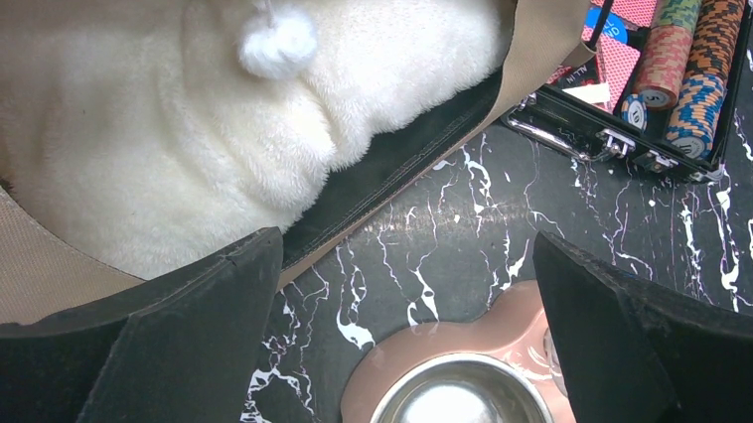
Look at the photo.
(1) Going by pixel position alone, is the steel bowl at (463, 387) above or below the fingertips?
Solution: The steel bowl at (463, 387) appears below the fingertips in the picture.
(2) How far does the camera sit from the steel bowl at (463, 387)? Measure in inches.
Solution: From the viewpoint of this photo, the steel bowl is 12.7 inches away.
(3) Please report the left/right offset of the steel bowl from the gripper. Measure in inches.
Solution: The lateral offset of the steel bowl from the gripper fingertips is 1.6 inches to the right.
